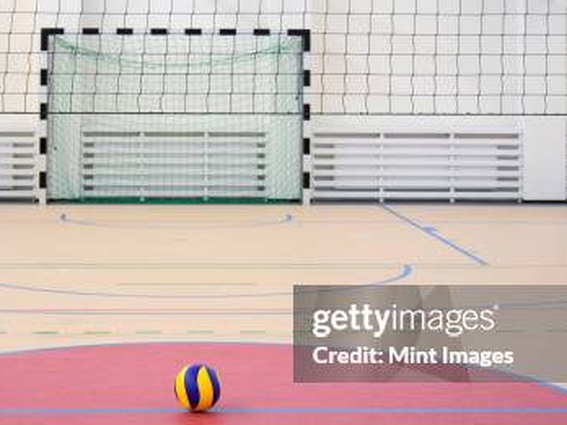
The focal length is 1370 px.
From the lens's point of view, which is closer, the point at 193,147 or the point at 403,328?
the point at 403,328

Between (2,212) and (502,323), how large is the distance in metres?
7.62

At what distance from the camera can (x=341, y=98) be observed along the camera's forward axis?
47.0ft

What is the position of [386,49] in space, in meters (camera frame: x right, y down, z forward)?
(1.07, -1.68, 14.24)

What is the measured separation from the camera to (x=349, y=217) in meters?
12.2

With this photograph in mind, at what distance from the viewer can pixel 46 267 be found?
777 centimetres

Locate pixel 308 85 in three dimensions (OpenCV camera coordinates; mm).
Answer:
(250, -1265, 13657)

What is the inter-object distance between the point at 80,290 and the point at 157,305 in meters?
0.70

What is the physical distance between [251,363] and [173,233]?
5.80 m

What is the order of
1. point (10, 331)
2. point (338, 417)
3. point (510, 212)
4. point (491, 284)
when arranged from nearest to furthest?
point (338, 417), point (10, 331), point (491, 284), point (510, 212)

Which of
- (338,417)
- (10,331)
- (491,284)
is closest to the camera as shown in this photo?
(338,417)

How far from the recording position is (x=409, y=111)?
14344 millimetres

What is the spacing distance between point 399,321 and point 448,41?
8.95 m

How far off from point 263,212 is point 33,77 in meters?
2.96

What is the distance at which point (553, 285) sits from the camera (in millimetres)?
7070

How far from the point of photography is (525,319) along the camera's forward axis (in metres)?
5.81

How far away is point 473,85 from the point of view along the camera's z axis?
14.4 metres

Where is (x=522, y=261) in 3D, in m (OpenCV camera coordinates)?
(1.44, 0.30, 8.35)

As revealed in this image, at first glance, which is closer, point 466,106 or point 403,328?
point 403,328

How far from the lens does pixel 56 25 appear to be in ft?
44.9

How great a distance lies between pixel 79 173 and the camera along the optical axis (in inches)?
552

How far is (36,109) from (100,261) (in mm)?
6068
